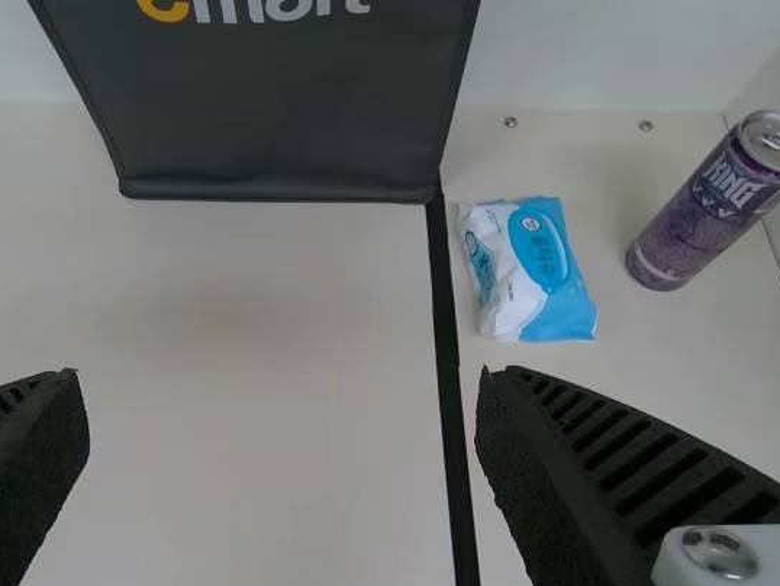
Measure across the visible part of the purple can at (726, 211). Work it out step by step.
True size ~ 5.6 cm
Edge pixels: (689, 178), (748, 230)
Size in the image = sqrt((748 - 689)**2 + (230 - 178)**2) = 79 px
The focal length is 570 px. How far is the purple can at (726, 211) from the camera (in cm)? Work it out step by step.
Distance = focal length * true size / size in the image = 570 * 5.6 / 79 = 40.4 cm
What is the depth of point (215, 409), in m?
0.45
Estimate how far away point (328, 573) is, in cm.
40.0
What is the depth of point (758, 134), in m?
0.38
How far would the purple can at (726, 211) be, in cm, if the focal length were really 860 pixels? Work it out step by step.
Distance = focal length * true size / size in the image = 860 * 5.6 / 79 = 61.0 cm
